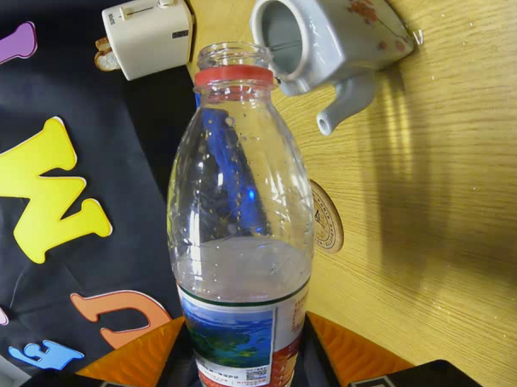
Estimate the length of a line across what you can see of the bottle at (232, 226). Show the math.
Real span: about 5.5 cm
Edge pixels: (168, 226), (312, 226)
Span in the image = 312 - 168 = 144 px
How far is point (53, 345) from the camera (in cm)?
61.8
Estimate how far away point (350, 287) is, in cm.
30.8
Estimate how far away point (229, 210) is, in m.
0.090
